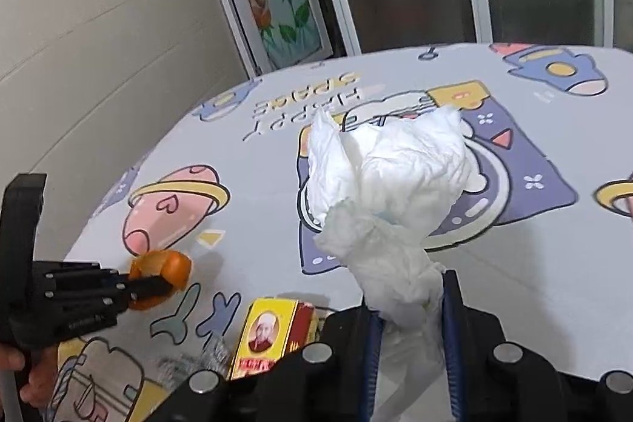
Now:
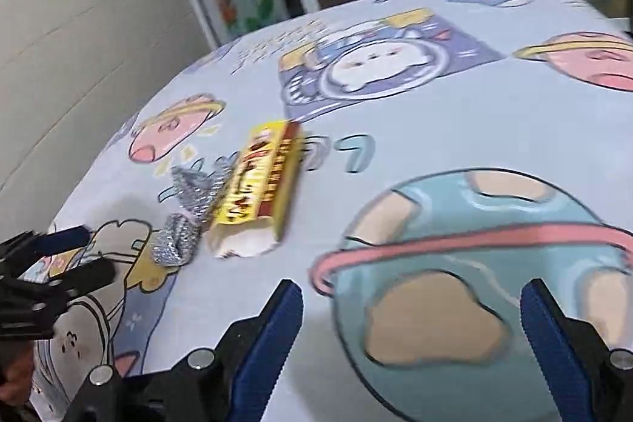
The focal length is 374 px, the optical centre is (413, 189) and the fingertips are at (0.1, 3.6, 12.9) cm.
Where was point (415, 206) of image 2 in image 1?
out of view
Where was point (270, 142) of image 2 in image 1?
[274, 344]
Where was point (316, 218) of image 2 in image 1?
out of view
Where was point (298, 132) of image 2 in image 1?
[310, 329]
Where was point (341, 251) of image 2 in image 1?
out of view
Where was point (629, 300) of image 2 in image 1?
out of view
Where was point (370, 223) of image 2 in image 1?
out of view
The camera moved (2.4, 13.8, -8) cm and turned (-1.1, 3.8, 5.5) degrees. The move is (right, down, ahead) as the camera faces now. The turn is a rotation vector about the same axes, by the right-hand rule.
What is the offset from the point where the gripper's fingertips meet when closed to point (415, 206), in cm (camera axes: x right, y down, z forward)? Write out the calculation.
Same point in image 1: out of view, so can't triangulate
Depth ≈ 25.0 cm
Right of the camera = (x − centre x) × depth ÷ focal length = (415 − 413) × 25.0 ÷ 374 = 0.1 cm
Down from the camera = (y − centre y) × depth ÷ focal length = (206 − 189) × 25.0 ÷ 374 = 1.1 cm
Offset = (right, down, depth) − fingertips = (0.1, 1.1, 25.0) − (0.1, 3.6, 12.9) = (0.0, -2.5, 12.1) cm
Between the fingers? no
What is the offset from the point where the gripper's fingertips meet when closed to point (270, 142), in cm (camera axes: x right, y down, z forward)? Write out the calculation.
Same point in image 1: (274, 344)
Lens distortion: too large to triangulate
Depth ≈ 28.1 cm
Right of the camera ≈ -11.4 cm
Down from the camera ≈ -3.8 cm
Offset = (right, down, depth) − fingertips = (-11.4, -3.8, 28.1) − (0.1, 3.6, 12.9) = (-11.5, -7.4, 15.2) cm
Between the fingers? no
